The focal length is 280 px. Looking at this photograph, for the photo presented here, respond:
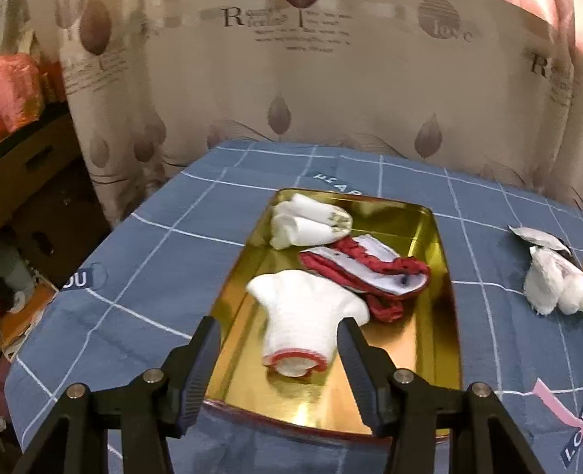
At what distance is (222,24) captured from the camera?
38.2 cm

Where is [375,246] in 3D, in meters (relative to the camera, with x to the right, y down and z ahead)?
(0.084, 0.009, 0.266)

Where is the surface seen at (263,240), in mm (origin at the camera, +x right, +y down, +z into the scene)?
(-28, 4, 268)

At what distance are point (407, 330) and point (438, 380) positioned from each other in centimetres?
5.9

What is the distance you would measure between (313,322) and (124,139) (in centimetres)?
61.9

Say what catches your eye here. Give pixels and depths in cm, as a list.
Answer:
- red cuff [298, 354]: 15.8 cm
- white sock [310, 221]: 24.8 cm
- curtain [283, 73]: 43.0 cm
- gold tin tray [440, 343]: 17.8 cm

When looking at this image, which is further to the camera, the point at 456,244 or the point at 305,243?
the point at 456,244

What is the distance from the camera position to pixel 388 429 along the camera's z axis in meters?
0.06

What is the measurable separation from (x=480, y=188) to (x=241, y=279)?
43.3 cm

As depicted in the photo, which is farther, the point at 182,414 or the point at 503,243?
the point at 503,243

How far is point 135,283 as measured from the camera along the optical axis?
0.846 feet

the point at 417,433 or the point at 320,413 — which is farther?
the point at 320,413

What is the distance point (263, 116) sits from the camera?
504 mm

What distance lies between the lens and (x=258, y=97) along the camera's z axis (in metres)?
0.48

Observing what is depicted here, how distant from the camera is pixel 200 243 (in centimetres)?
30.9

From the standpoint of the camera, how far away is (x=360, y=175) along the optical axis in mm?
419

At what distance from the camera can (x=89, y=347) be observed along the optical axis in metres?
0.19

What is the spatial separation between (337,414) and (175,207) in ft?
1.06
